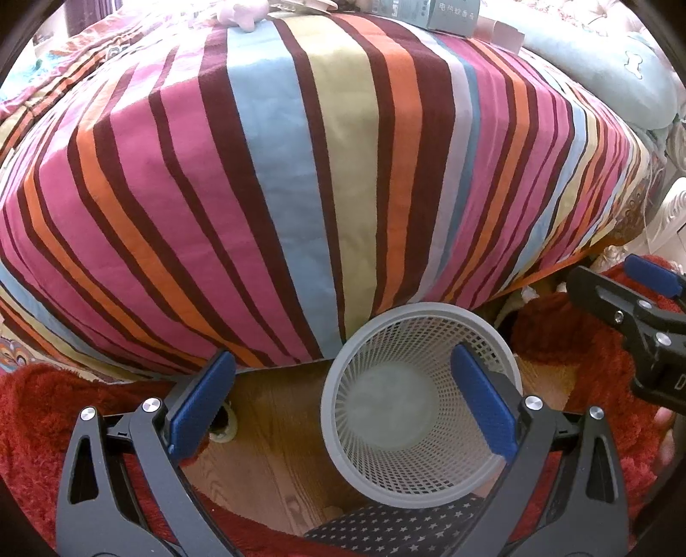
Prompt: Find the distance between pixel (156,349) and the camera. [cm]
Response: The camera is 21.8 cm from pixel (156,349).

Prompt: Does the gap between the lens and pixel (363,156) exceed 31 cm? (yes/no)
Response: no

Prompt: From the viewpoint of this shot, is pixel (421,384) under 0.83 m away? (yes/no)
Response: yes

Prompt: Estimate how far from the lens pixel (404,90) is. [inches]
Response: Maybe 4.3 in.

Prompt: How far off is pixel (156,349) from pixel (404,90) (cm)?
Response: 30.4 cm or so.

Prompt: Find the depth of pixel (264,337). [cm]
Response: Maybe 25.0 cm.

